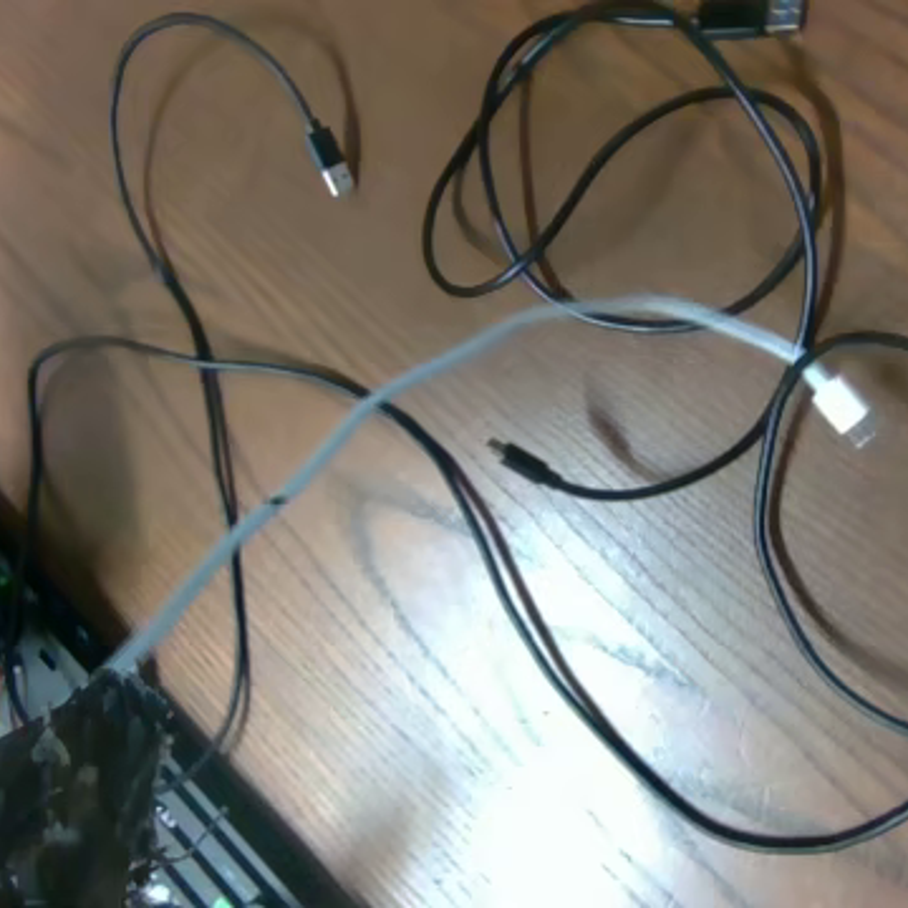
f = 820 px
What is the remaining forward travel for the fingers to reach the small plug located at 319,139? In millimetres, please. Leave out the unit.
331
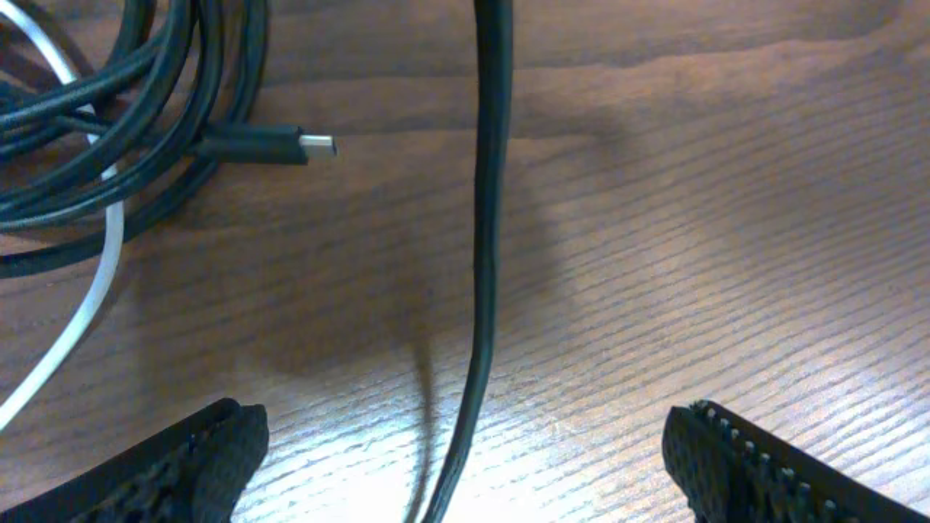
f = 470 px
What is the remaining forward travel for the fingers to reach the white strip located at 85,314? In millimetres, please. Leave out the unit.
17
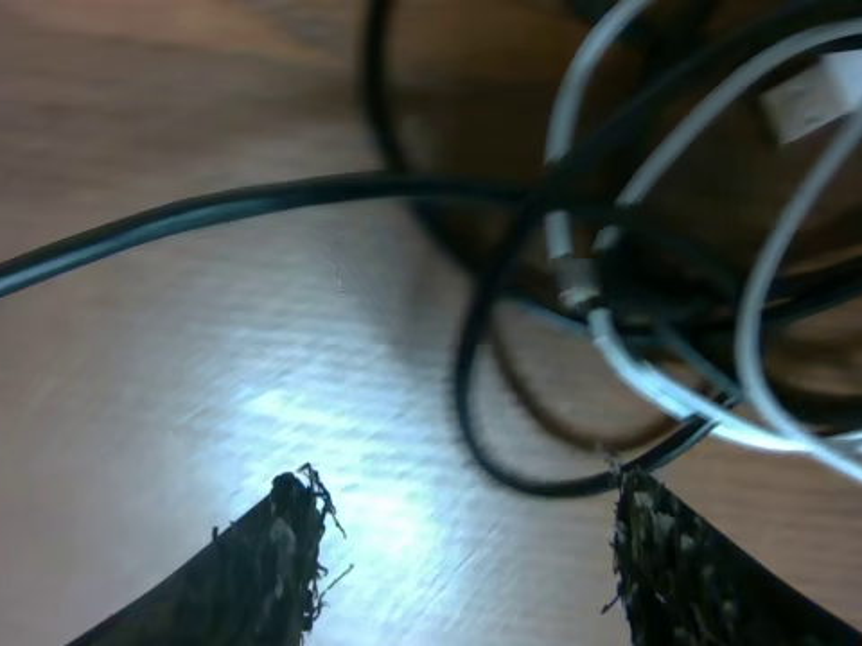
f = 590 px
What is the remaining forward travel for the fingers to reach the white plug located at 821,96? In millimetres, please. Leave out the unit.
61
